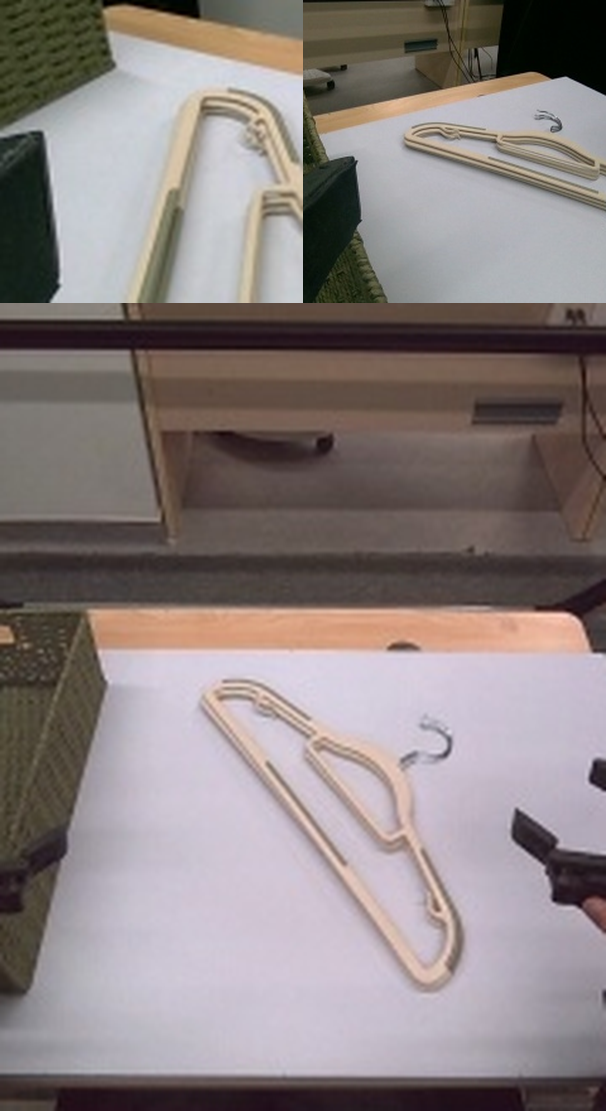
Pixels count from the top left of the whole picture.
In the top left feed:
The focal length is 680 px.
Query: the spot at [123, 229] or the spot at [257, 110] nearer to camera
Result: The spot at [123, 229].
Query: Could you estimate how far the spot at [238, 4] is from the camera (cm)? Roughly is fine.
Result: 194 cm.
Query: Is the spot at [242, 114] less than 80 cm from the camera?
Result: Yep.
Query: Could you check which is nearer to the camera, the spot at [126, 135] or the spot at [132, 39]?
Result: The spot at [126, 135].
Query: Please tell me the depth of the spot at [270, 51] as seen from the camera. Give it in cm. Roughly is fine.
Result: 64 cm.
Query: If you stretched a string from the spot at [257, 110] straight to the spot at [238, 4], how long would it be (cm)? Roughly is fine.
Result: 150 cm.
